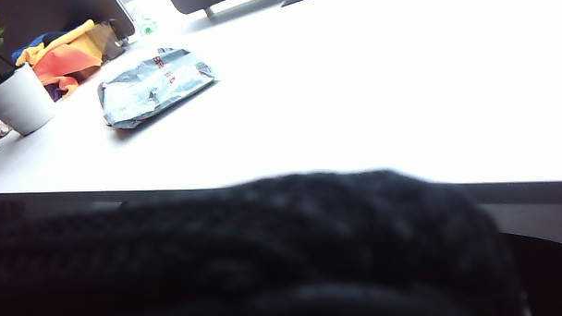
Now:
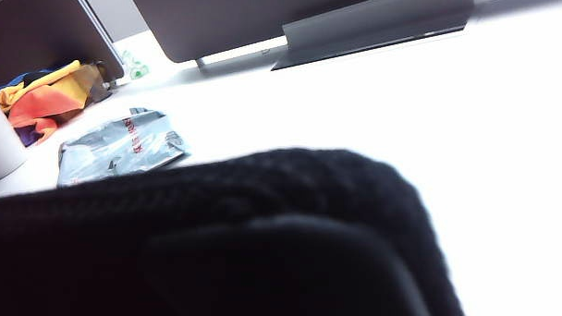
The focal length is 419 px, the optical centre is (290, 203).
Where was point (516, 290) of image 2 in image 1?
[501, 113]
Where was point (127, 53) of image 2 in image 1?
[136, 10]
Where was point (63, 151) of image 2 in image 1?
[103, 88]
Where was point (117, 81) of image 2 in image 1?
[129, 38]
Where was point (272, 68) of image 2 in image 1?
[281, 5]
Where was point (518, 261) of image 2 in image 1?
[503, 96]
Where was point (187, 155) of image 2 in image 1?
[216, 82]
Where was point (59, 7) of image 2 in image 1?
out of view
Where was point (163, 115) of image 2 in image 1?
[188, 52]
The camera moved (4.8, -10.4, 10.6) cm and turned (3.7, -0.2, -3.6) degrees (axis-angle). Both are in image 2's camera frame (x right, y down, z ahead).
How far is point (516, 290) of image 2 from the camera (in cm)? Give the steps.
Match in image 1: (501, 113)
Lens distortion: small
Without the rotation = (501, 113) rotated by (-3.7, 0.2, 3.6) degrees = (505, 154)
Shift in y = 154 − 290 = -136 px
Pixels from centre = 154 − 203 = -49 px
Depth = (focal length × move down − pixels from centre × move ahead) ÷ shift = (419 × (-10.4) − (-49) × 10.6) ÷ (-136) = (-4357.6 − (-519.4)) ÷ (-136) = -3838.2 ÷ (-136) = 28.2 cm
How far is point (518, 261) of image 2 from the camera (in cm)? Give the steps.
Match in image 1: (503, 96)
Lens distortion: small
Without the rotation = (503, 96) rotated by (-3.7, 0.2, 3.6) degrees = (507, 138)
Shift in y = 138 − 261 = -123 px
Pixels from centre = 138 − 203 = -65 px
Depth = (focal length × move down − pixels from centre × move ahead) ÷ shift = (419 × (-10.4) − (-65) × 10.6) ÷ (-123) = (-4357.6 − (-689)) ÷ (-123) = -3668.6 ÷ (-123) = 29.8 cm
